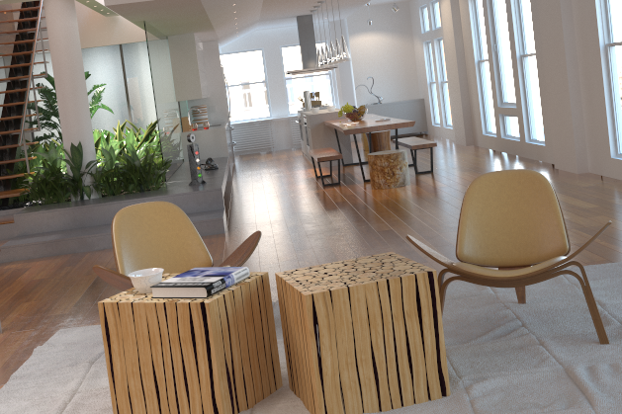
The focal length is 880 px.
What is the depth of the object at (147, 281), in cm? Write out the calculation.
Edges: (128, 275), (162, 275)
Actual size ~ 14.9 cm
Size in pixels = 162 - 128 = 34 px
Depth = focal length * actual size / size in pixels = 880 * 14.9 / 34 = 385.6 cm
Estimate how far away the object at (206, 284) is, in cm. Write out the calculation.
Edges: (151, 286), (246, 278)
Actual size ~ 40.3 cm
Size in pixels = sqrt((246 - 151)**2 + (286 - 278)**2) = 95 px
Depth = focal length * actual size / size in pixels = 880 * 40.3 / 95 = 373.3 cm
